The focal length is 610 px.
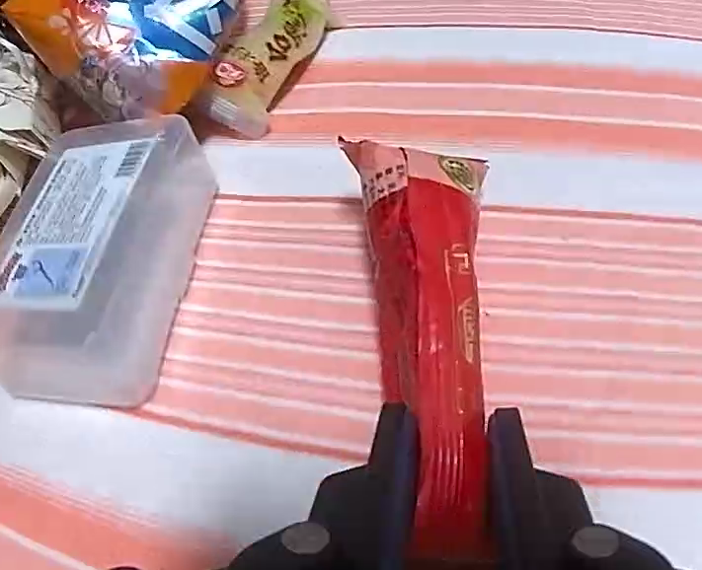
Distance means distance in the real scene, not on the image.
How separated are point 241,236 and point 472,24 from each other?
0.135 metres

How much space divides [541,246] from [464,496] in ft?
0.260

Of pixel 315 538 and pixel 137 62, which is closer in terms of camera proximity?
pixel 315 538

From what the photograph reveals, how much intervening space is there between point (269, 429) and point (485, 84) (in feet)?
0.466

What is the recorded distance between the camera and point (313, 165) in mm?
198

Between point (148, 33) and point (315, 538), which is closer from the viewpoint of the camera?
point (315, 538)

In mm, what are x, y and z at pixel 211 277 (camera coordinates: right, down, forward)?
(-41, -2, 177)

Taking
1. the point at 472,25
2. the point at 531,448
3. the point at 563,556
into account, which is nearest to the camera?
the point at 563,556

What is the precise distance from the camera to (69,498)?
0.469 feet

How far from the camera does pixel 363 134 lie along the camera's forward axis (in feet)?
0.663

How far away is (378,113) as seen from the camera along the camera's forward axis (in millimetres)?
208

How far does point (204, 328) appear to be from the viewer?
0.546 feet

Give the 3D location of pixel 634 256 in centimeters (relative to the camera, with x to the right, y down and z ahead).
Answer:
(7.6, -0.7, 15.1)

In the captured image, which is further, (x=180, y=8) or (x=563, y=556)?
(x=180, y=8)

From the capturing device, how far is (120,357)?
0.148 m

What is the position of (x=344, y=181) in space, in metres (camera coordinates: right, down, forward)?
(-0.002, -0.032, 0.190)

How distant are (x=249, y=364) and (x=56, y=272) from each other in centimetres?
5.7

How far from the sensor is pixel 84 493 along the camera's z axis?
14.3 cm

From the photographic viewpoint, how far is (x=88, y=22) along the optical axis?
178 mm

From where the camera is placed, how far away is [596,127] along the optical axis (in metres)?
0.183

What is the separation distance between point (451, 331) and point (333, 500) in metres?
0.049

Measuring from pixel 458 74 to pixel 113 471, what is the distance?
6.95 inches

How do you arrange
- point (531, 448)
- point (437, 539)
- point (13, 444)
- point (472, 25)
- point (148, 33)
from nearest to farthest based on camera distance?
point (437, 539), point (531, 448), point (13, 444), point (148, 33), point (472, 25)
